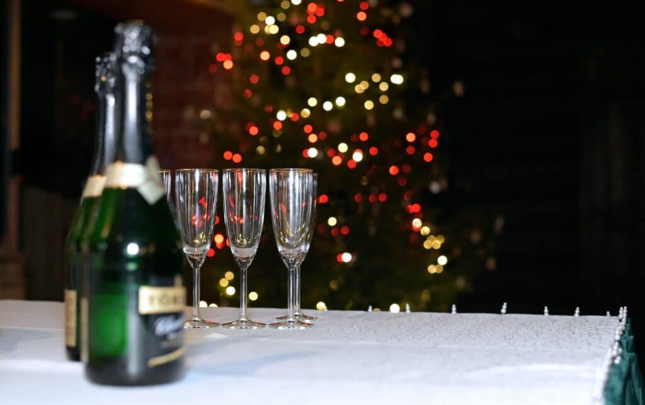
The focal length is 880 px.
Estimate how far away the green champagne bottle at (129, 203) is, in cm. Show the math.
Endpoints: (133, 22), (131, 386)
Real size ~ 26.6 cm
Apparent size = sqrt((133 - 131)**2 + (386 - 22)**2) = 364 px
Distance from the camera = focal length * real size / apparent size = 880 * 26.6 / 364 = 64.3 cm
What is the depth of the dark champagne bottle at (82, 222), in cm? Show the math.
Endpoints: (113, 51), (66, 350)
Real size ~ 27.0 cm
Apparent size = sqrt((113 - 66)**2 + (350 - 51)**2) = 303 px
Distance from the camera = focal length * real size / apparent size = 880 * 27.0 / 303 = 78.4 cm
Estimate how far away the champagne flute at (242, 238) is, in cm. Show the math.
Endpoints: (244, 168), (244, 328)
Real size ~ 19.1 cm
Apparent size = 328 - 168 = 160 px
Distance from the camera = focal length * real size / apparent size = 880 * 19.1 / 160 = 105.0 cm
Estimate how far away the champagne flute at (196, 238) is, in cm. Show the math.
Endpoints: (196, 168), (195, 328)
Real size ~ 19.0 cm
Apparent size = sqrt((196 - 195)**2 + (328 - 168)**2) = 160 px
Distance from the camera = focal length * real size / apparent size = 880 * 19.0 / 160 = 104.5 cm
